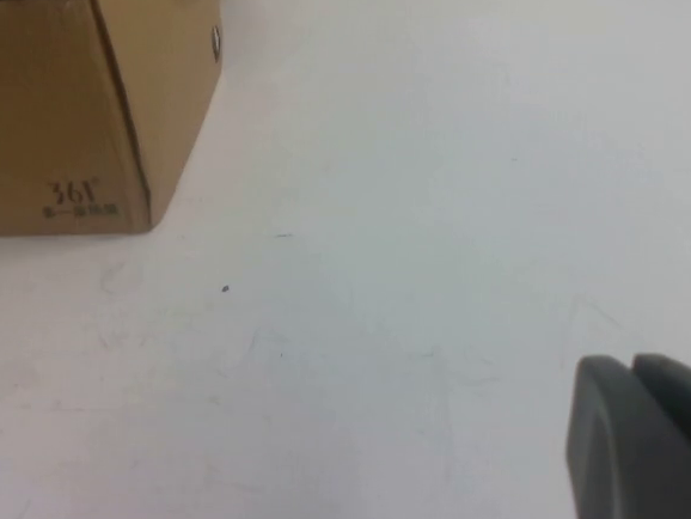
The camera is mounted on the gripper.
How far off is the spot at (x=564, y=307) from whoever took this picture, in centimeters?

32.9 centimeters

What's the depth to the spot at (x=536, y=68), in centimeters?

53.1 centimeters

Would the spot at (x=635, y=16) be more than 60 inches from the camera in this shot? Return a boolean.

false

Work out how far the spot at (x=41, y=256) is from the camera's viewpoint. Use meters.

0.373 meters

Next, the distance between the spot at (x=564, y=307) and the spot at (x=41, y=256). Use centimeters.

26.1 centimeters

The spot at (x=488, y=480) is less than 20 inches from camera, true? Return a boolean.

true

